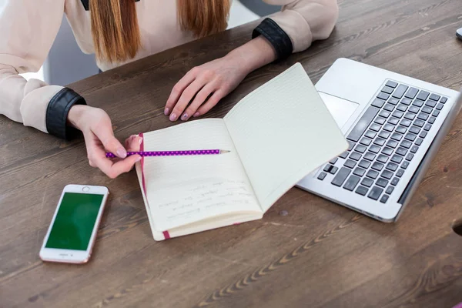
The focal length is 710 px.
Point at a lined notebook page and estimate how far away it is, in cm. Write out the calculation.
Location: (283, 134)
Endpoints: (263, 209), (300, 65)
Span in pixels = √((300 - 263)² + (209 - 65)²) = 149 px
Actual span ≈ 22.1 cm
Distance from the camera = focal length × actual span / span in pixels = 710 × 22.1 / 149 = 105.3 cm
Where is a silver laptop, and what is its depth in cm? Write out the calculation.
Location: (380, 137)
Endpoints: (357, 211), (399, 74)
Span in pixels = √((399 - 357)² + (211 - 74)²) = 143 px
Actual span ≈ 22.2 cm
Distance from the camera = focal length × actual span / span in pixels = 710 × 22.2 / 143 = 110.2 cm
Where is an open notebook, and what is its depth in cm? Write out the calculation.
Location: (250, 162)
Endpoints: (147, 210), (326, 108)
Span in pixels = √((326 - 147)² + (210 - 108)²) = 206 px
Actual span ≈ 30.2 cm
Distance from the camera = focal length × actual span / span in pixels = 710 × 30.2 / 206 = 104.1 cm
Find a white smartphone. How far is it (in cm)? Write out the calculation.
Location: (75, 224)
Endpoints: (57, 261), (92, 186)
Span in pixels = √((92 - 57)² + (261 - 186)²) = 83 px
Actual span ≈ 11.8 cm
Distance from the camera = focal length × actual span / span in pixels = 710 × 11.8 / 83 = 100.9 cm
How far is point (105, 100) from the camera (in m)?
1.212
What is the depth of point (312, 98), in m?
1.052
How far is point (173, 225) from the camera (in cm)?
98.7
